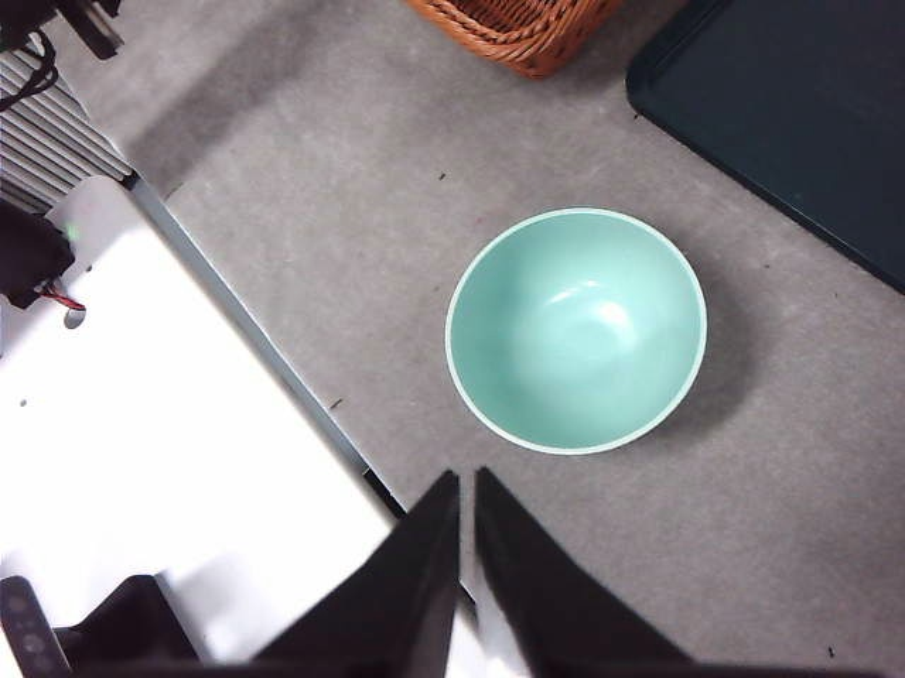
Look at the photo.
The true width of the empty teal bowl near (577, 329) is 12 centimeters.
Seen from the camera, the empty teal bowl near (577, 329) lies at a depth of 35 centimeters.
